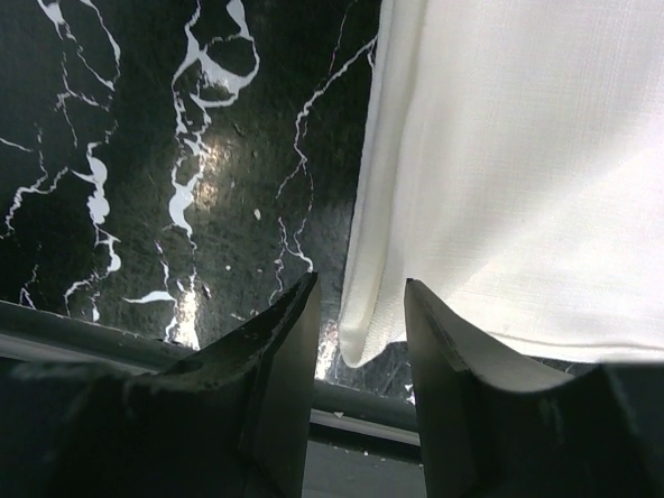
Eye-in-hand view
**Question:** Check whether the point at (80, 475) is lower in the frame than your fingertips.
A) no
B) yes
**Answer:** B

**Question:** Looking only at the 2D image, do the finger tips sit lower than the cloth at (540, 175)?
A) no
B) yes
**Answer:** B

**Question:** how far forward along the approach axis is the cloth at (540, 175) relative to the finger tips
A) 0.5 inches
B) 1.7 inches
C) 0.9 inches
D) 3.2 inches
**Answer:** B

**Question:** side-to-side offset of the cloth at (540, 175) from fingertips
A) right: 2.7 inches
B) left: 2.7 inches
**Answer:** A

